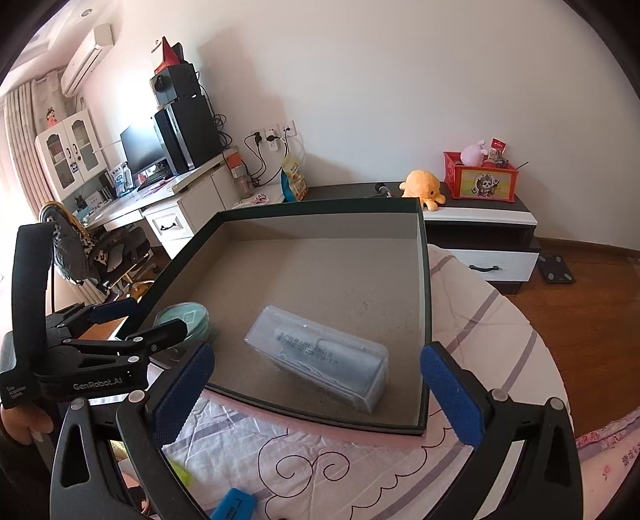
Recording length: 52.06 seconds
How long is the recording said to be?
52.06 seconds
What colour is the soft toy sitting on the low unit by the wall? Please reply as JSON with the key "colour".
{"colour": "orange"}
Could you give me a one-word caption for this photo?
Bedroom
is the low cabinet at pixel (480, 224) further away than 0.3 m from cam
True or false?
true
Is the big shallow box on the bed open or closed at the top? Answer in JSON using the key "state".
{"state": "open"}
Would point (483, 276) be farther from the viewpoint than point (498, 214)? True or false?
true
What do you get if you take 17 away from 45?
It's 28
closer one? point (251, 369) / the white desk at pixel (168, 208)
Closer: point (251, 369)
